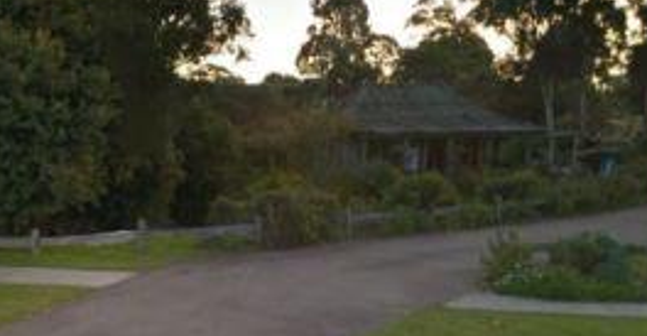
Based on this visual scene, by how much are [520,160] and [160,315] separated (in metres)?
28.3

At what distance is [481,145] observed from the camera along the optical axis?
3536cm

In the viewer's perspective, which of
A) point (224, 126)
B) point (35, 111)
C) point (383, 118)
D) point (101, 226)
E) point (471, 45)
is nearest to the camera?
point (35, 111)

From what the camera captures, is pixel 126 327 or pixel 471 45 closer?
pixel 126 327

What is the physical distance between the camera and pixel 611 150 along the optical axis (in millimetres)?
33176

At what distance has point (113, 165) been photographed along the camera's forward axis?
15.1 m

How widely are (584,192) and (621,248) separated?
10326mm

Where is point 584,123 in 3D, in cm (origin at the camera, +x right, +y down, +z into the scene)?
(1218, -214, 3919)

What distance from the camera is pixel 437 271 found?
12294mm

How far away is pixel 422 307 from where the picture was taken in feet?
32.3

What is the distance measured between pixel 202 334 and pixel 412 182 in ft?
34.0

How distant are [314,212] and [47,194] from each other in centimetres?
483

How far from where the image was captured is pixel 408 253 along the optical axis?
44.8 ft

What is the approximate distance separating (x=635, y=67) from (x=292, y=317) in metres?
32.8

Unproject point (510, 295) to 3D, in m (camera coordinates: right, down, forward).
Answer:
(2.40, 1.67, 10.68)

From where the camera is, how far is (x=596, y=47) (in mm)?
33607

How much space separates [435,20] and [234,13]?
38.4 meters

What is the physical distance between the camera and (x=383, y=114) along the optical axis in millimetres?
32157

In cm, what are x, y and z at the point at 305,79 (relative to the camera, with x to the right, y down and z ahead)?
(-124, -530, 4634)

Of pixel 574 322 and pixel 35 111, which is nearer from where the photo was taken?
pixel 574 322

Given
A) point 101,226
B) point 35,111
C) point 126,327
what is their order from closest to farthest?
point 126,327, point 35,111, point 101,226

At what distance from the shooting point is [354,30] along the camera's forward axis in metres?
51.4

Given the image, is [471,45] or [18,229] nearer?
[18,229]
